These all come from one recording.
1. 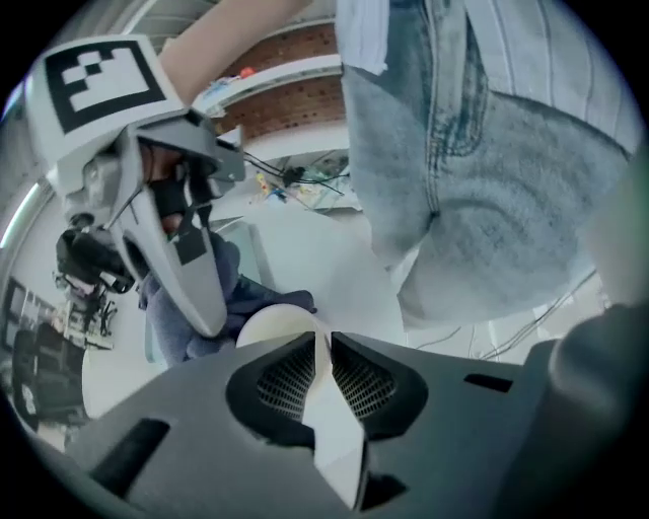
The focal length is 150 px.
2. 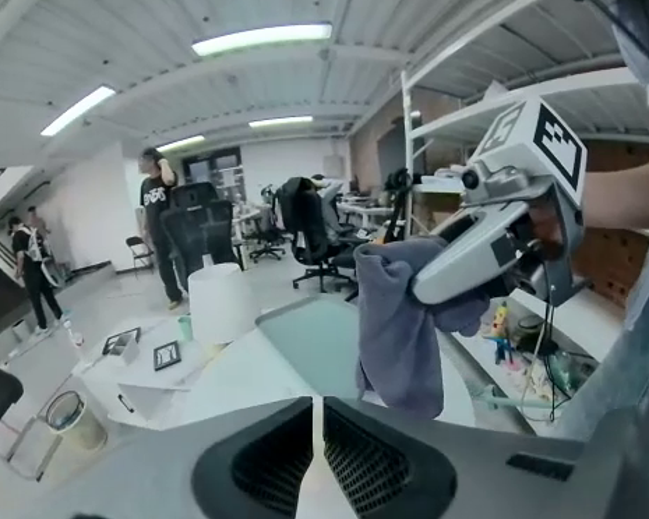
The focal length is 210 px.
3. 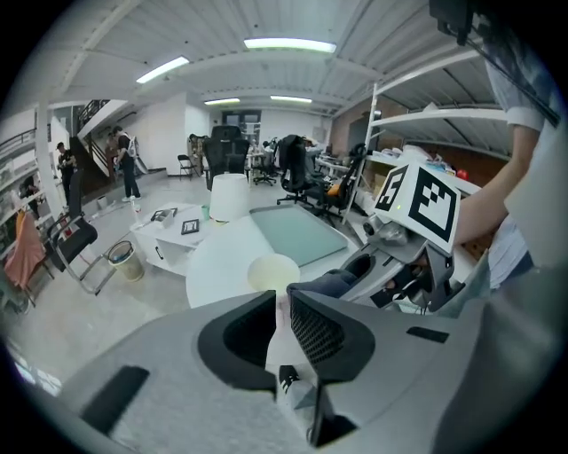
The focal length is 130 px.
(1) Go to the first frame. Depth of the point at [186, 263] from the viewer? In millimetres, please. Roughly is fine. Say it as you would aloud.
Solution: sixty-three millimetres
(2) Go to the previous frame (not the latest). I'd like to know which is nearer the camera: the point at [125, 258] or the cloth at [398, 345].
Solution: the cloth at [398, 345]
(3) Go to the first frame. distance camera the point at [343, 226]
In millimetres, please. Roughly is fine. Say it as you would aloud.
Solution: two hundred seventy-six millimetres
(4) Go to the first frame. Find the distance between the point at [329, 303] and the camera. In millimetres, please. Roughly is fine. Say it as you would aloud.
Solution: two hundred seven millimetres
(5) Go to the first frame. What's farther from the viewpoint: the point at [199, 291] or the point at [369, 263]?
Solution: the point at [369, 263]
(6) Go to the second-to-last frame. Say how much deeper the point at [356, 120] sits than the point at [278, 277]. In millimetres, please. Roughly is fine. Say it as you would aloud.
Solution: one thousand eight hundred forty-five millimetres
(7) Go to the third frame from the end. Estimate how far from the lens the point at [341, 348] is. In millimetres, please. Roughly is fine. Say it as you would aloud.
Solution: ninety-three millimetres
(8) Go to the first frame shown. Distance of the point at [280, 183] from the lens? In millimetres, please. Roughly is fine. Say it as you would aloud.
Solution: one thousand two hundred eighty-six millimetres
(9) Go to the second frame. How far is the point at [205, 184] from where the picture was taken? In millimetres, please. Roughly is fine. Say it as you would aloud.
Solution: one thousand three hundred sixteen millimetres
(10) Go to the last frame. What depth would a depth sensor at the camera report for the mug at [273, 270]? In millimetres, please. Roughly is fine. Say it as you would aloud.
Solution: one hundred ninety-seven millimetres
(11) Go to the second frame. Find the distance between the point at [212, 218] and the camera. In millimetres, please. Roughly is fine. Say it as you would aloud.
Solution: one thousand three hundred ninety millimetres
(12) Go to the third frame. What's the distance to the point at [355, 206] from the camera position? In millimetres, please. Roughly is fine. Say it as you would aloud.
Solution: two thousand six hundred eight millimetres
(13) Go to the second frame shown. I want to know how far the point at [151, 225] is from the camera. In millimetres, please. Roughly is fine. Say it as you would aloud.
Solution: one thousand seven hundred thirty-four millimetres
